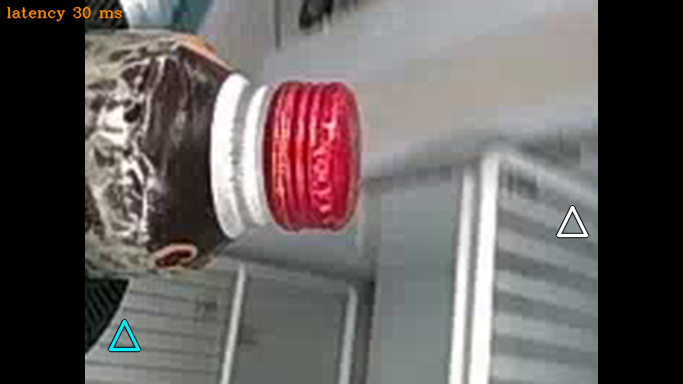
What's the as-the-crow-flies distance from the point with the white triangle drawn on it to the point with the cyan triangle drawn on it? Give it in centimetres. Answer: around 43.5cm
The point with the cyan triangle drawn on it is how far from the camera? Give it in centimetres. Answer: around 58.7cm
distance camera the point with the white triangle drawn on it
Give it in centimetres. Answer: around 30.2cm
